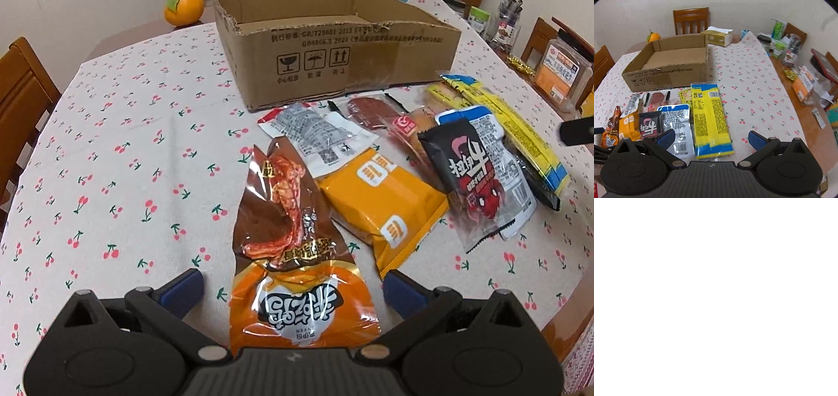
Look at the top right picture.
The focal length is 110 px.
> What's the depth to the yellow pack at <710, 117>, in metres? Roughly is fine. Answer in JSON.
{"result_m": 0.22}
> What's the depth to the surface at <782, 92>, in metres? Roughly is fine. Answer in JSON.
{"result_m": 0.31}
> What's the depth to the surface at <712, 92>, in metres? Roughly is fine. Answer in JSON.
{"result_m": 0.26}
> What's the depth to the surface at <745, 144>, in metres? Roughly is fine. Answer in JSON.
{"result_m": 0.22}
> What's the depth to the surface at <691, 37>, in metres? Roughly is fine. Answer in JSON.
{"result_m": 0.41}
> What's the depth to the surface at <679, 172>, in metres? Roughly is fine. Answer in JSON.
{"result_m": 0.05}
